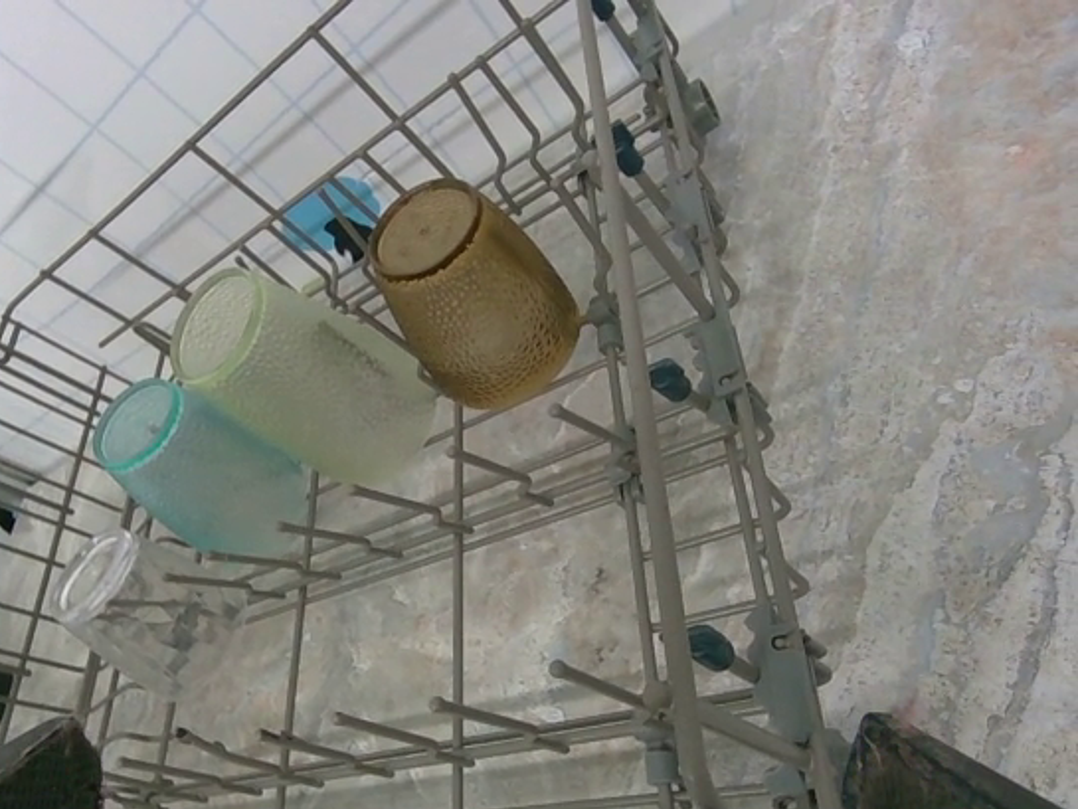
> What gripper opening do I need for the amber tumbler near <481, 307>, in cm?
around 6.4cm
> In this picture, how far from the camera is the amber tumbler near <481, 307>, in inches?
around 12.0in
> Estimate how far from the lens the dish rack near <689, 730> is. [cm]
around 13.2cm
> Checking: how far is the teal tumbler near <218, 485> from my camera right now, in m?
around 0.398m
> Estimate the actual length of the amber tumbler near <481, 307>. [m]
around 0.098m
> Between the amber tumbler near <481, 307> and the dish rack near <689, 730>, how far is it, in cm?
around 20.6cm
